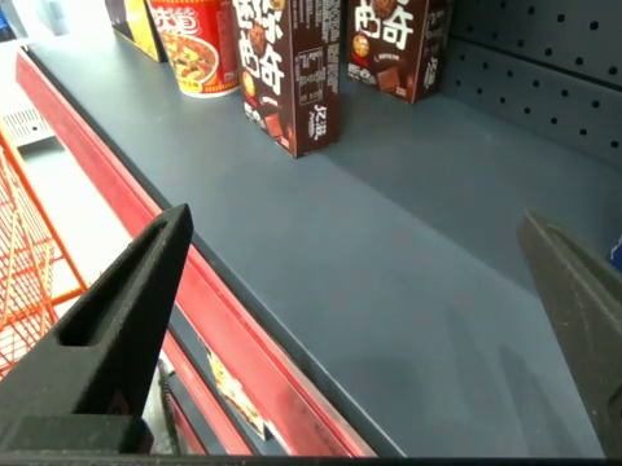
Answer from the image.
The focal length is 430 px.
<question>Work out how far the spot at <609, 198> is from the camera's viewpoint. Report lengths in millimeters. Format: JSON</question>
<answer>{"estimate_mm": 306}</answer>
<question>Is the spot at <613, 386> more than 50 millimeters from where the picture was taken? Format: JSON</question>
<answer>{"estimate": true}</answer>
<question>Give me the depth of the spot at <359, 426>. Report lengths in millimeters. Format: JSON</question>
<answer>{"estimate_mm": 211}</answer>
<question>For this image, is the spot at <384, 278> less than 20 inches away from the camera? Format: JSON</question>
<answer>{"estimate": true}</answer>
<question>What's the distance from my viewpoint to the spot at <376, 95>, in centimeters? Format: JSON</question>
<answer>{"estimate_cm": 43.5}</answer>
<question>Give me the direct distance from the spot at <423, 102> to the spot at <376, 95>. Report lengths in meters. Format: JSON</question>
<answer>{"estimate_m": 0.048}</answer>
